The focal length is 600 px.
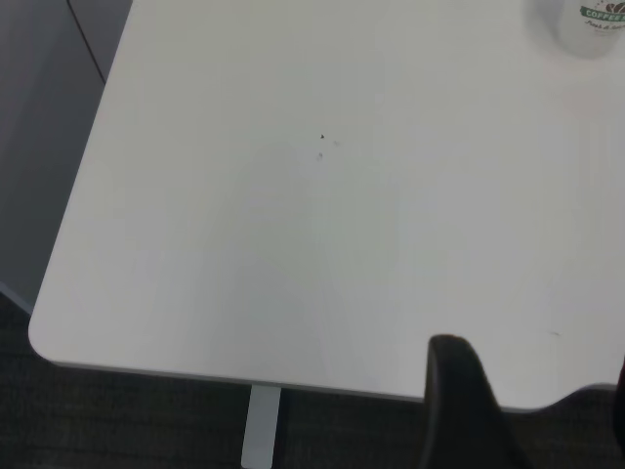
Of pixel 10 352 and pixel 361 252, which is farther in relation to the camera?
pixel 10 352

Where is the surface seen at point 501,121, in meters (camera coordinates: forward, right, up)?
(0.570, 0.173, 0.114)

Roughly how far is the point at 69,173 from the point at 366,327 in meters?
0.826

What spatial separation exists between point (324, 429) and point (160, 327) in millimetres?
826

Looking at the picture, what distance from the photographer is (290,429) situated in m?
1.238

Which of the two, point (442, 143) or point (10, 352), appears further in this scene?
point (10, 352)

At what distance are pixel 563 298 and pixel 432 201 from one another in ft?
0.444

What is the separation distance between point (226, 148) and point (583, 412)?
3.304ft

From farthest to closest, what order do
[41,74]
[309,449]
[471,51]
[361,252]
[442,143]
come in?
1. [309,449]
2. [41,74]
3. [471,51]
4. [442,143]
5. [361,252]

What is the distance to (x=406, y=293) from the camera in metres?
0.497

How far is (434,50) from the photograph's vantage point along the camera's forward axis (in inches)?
23.98

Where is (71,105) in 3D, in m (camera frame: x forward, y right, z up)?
(1.055, -0.432, 0.239)

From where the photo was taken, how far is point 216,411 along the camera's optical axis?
1.258 metres

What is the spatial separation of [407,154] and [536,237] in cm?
13.6

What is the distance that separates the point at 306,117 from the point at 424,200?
14.1cm

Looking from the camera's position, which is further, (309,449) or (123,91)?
(309,449)

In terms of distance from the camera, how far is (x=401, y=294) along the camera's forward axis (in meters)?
0.496

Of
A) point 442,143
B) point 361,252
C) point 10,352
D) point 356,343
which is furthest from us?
point 10,352

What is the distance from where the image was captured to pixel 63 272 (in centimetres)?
51.0

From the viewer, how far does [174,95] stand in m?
0.589

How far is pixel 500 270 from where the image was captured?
0.504m

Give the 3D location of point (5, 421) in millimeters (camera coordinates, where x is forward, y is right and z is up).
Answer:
(1262, -656, -377)

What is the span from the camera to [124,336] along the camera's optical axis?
0.485 metres
